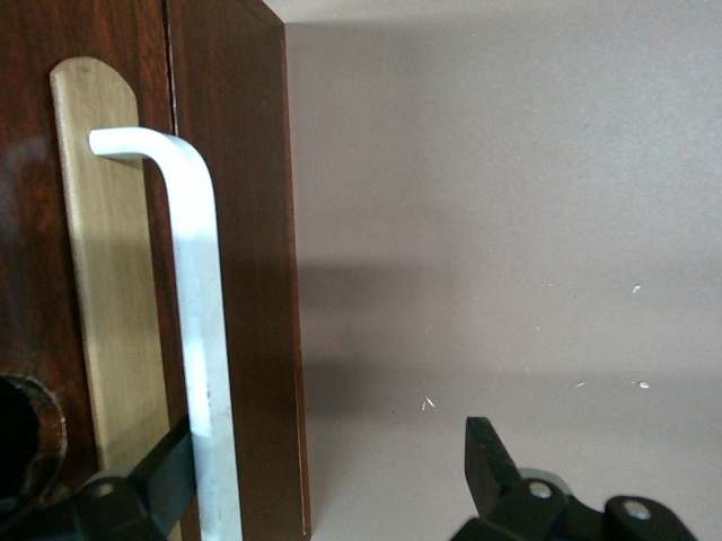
**Question:** From the camera, how far is the spot at x=402, y=512 (cm)?
**Answer:** Depth: 29.2 cm.

**Question:** How much distance separates the camera from the drawer at x=107, y=283 (cm)?
**Answer:** Looks like 13.4 cm.

**Question:** How far would I have to move to get from the drawer at x=107, y=283 to the spot at x=681, y=23 in a straight line (cm)?
**Answer:** Just about 28.1 cm.

**Question:** Check: the spot at x=292, y=117 nearer than 20 cm to camera?
**Answer:** No

**Question:** Now determine: the spot at x=538, y=70 or the spot at x=156, y=264, which is farther from the camera?
**Answer:** The spot at x=538, y=70 is farther.

**Question:** Determine the distance from the spot at x=538, y=70 to the spot at x=543, y=79. I need it in cm.
**Answer:** Close to 0.5 cm.

**Question:** Estimate depth: the spot at x=543, y=79. I need it in cm.
**Answer:** Roughly 23.5 cm.

